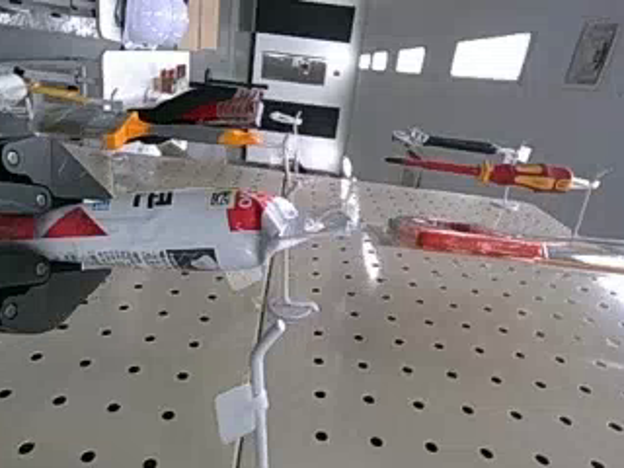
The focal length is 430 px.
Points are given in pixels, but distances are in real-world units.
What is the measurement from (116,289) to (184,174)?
0.314 metres

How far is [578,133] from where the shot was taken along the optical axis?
77.60 inches

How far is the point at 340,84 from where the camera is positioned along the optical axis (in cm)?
516.6

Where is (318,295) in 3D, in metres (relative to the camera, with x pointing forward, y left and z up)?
(0.346, -0.005, -0.050)

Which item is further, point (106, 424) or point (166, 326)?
point (166, 326)

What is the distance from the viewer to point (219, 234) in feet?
0.365

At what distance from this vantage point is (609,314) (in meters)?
0.381

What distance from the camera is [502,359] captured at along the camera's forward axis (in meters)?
0.303

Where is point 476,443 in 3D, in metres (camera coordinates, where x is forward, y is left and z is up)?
(0.232, -0.087, -0.112)

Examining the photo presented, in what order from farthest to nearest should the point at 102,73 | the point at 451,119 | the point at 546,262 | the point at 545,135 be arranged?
the point at 451,119 → the point at 545,135 → the point at 102,73 → the point at 546,262

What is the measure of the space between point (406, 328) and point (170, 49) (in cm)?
228.4

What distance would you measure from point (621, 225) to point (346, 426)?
1.917 m

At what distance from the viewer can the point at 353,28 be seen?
482.4cm

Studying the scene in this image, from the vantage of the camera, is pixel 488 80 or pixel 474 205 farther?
pixel 488 80

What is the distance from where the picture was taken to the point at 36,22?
1.979 meters

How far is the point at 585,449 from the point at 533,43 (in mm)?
2558

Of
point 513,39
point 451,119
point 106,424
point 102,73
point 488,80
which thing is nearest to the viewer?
point 106,424

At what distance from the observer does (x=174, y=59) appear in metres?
2.240

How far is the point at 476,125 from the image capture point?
9.270 ft

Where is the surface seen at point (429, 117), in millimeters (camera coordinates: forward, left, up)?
(3533, -957, 951)

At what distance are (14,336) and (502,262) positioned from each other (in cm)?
43.4

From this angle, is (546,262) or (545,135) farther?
(545,135)

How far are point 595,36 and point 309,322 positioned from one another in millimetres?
2202
